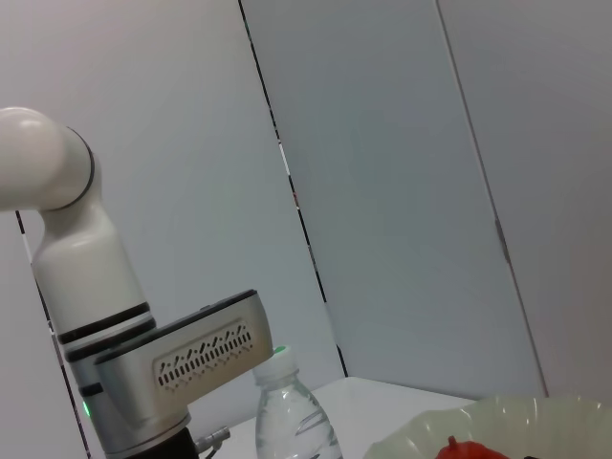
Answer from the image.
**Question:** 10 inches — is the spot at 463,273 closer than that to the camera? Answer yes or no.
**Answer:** no

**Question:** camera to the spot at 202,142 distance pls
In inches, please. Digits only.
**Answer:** 36.0

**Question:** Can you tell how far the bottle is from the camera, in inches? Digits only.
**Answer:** 16.0

